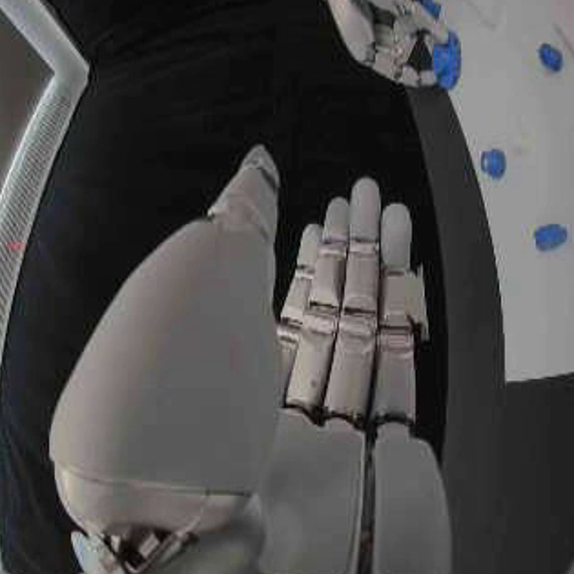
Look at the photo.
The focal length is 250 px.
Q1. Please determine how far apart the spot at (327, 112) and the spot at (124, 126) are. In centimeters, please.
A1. Roughly 91.2 cm.

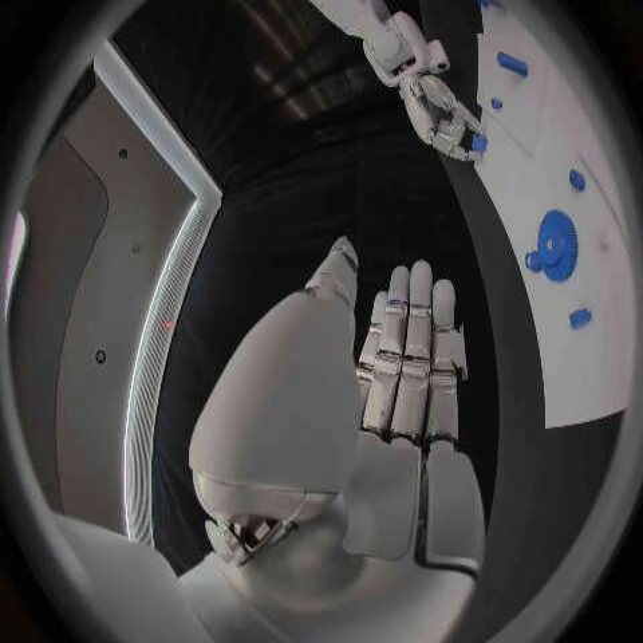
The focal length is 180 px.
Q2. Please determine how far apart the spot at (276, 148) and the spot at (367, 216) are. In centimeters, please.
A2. Roughly 93.8 cm.

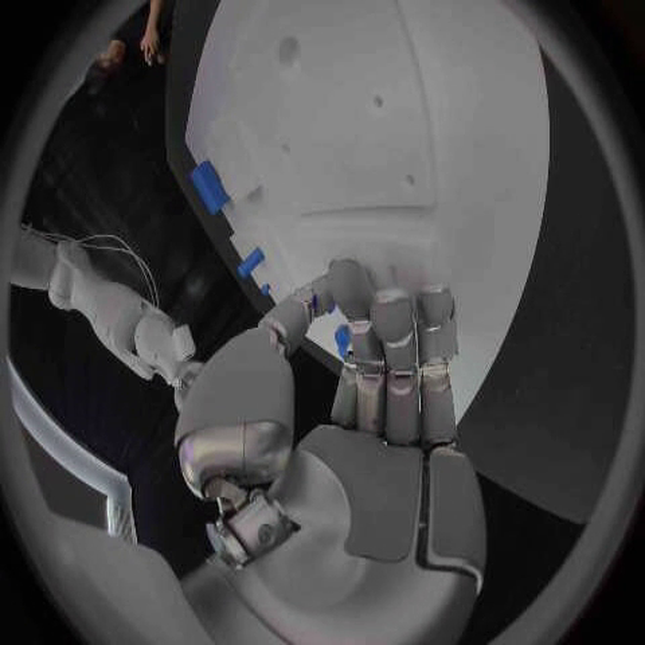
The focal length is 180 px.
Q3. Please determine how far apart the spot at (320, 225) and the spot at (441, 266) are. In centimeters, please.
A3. Roughly 9.1 cm.

